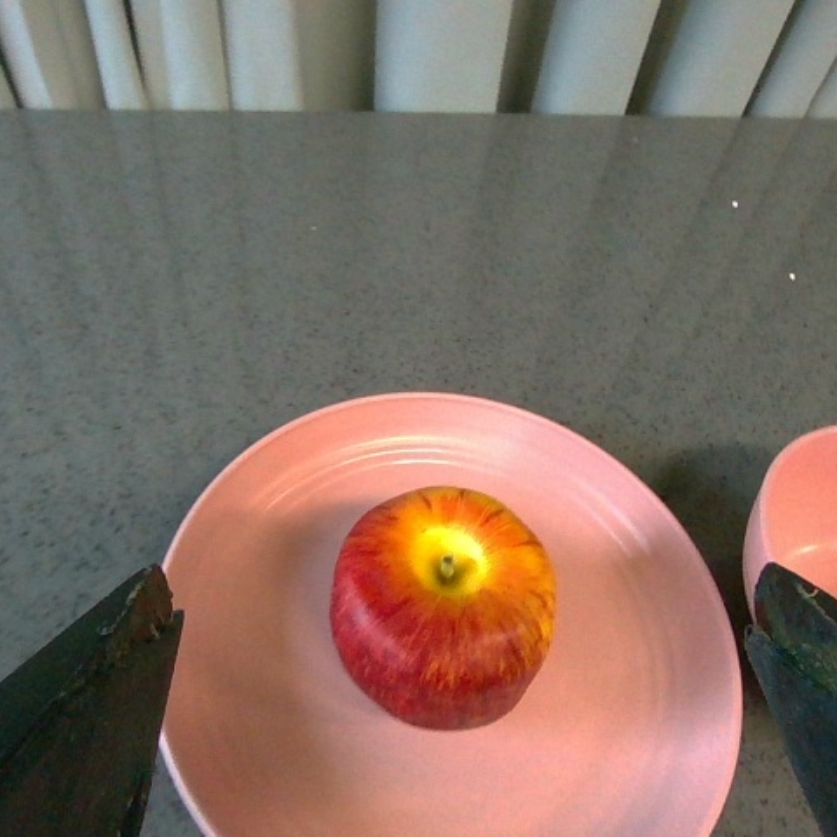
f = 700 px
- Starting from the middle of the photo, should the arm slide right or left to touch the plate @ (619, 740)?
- right
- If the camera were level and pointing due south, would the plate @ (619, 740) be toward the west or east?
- west
